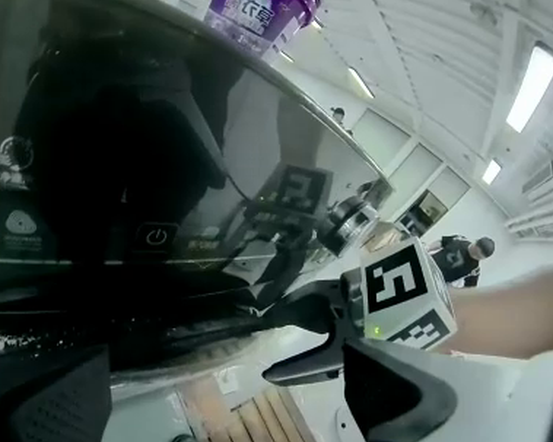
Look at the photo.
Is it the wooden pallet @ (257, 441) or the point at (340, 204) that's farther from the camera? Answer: wooden pallet @ (257, 441)
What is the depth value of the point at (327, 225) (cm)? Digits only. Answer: 19.8
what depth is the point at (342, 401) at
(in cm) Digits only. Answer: 130.2
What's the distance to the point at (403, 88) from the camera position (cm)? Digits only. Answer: 367.2
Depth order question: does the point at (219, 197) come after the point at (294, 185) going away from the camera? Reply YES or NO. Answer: NO
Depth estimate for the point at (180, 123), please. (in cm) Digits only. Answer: 6.2
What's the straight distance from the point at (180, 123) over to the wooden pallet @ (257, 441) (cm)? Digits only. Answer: 115.5
